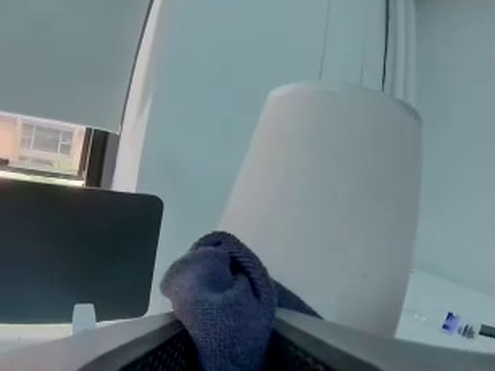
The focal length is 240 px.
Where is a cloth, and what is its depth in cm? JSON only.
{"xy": [223, 299], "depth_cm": 8.4}
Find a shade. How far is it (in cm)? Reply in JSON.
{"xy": [334, 204], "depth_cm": 11.8}
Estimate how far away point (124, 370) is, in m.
0.060
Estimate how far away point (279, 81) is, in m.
0.641
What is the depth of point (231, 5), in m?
0.505
